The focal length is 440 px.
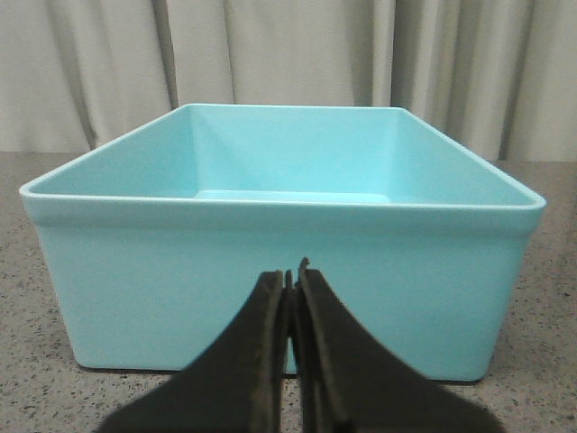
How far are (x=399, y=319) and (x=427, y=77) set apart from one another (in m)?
0.53

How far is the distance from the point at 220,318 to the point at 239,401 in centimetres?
16.4

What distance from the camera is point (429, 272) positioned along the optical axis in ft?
0.67

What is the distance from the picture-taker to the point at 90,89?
2.173 ft

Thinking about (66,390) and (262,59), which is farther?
(262,59)

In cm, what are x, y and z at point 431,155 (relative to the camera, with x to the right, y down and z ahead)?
(11.5, -3.3, 35.9)

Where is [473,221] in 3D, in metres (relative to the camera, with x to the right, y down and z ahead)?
(0.080, 0.011, 0.192)

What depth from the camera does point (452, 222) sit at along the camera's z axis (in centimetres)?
19.2

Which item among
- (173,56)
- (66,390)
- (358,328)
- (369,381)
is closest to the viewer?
(369,381)

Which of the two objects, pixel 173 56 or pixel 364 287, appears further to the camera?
pixel 173 56

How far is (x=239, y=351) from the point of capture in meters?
0.08

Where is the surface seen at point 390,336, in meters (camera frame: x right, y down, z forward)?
(0.050, 0.069, 0.219)

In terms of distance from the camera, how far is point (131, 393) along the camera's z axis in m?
0.22

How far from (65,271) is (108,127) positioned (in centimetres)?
52.4

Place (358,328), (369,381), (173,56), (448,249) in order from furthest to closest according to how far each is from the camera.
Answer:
(173,56) > (448,249) > (358,328) > (369,381)

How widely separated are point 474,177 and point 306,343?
211 millimetres

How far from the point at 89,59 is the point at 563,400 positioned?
672 millimetres

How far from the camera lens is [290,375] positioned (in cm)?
23.8

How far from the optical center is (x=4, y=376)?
0.760 ft

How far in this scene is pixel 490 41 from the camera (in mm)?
641

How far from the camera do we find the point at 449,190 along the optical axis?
0.31 metres

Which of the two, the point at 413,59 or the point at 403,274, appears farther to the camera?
the point at 413,59

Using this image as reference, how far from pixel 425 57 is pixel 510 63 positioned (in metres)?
0.13
